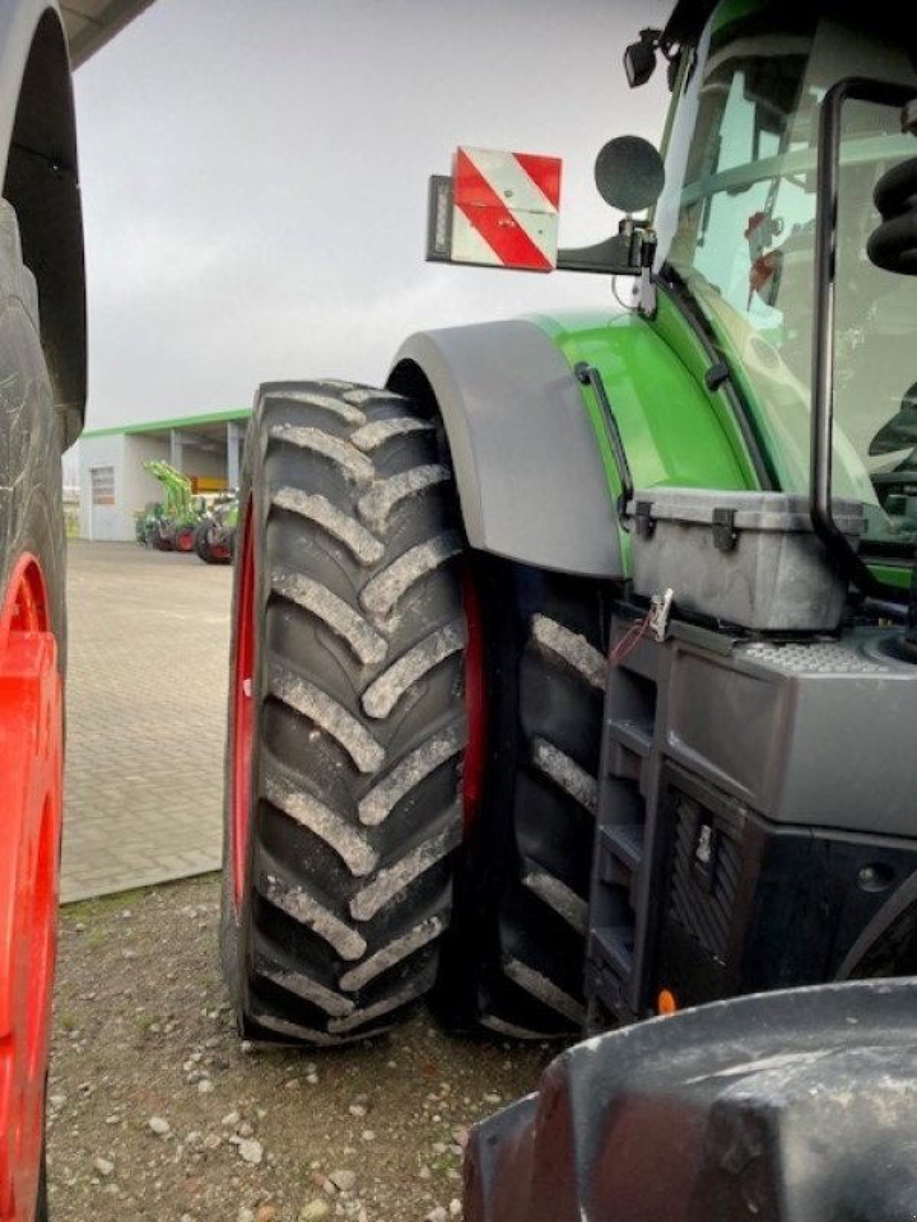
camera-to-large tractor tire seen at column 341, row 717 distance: 4.46 m
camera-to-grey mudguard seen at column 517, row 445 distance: 4.60 m
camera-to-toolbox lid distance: 3.79 m
